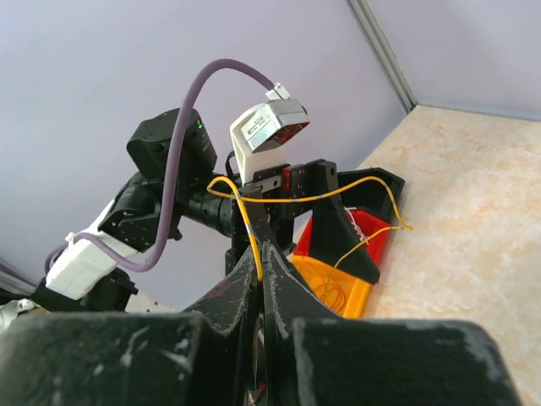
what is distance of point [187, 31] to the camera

Around 692 millimetres.

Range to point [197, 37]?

704 millimetres or so.

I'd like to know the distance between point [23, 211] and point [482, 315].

roughly 894 millimetres

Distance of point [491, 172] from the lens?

The depth is 654 millimetres.

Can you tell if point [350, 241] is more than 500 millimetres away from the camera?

No

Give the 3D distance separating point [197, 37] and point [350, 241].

I get 601 millimetres.

